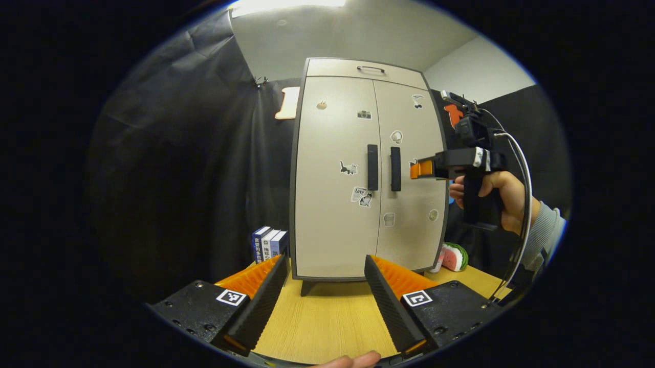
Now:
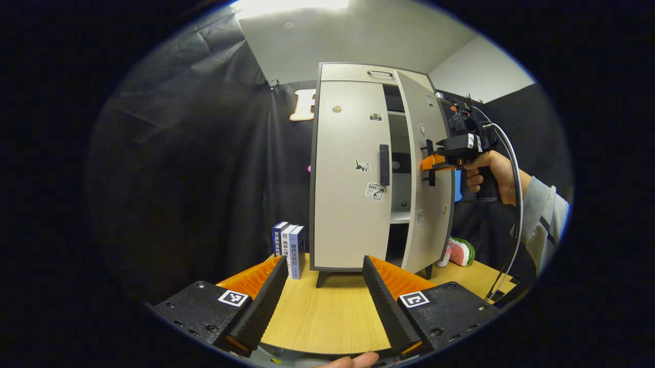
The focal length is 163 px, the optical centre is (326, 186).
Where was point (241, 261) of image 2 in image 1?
[224, 266]
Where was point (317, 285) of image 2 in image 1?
[302, 293]
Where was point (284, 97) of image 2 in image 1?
[270, 95]
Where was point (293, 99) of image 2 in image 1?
[279, 97]
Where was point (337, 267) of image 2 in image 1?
[322, 277]
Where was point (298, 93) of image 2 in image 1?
[285, 90]
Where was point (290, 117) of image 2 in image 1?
[276, 116]
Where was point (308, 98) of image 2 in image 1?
[295, 96]
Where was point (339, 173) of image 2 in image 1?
[321, 176]
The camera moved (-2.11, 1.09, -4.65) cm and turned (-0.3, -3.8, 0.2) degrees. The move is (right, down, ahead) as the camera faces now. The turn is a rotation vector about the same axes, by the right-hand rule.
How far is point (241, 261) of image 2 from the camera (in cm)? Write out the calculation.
Match in image 1: (224, 266)
Lens distortion: too large to triangulate
Depth ≈ 68.2 cm
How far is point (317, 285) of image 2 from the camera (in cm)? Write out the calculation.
Match in image 1: (302, 293)
Lens distortion: too large to triangulate
Depth ≈ 53.9 cm
